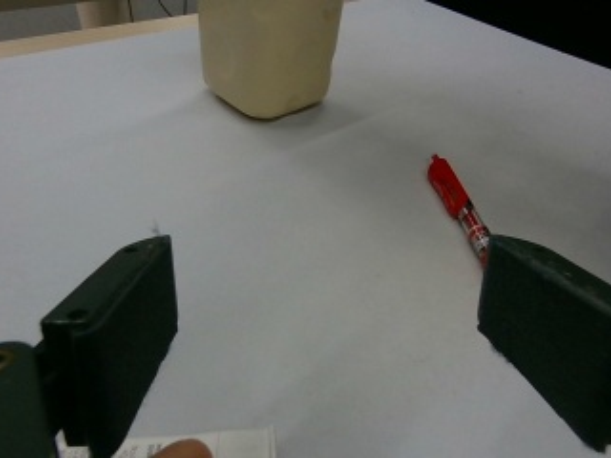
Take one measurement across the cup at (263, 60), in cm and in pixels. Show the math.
True span ≈ 9.8 cm
Edge pixels: (201, 60), (331, 60)
Span in the image = 331 - 201 = 130 px
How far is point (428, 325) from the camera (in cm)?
19.6
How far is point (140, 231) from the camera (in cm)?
22.3
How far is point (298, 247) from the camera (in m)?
0.225
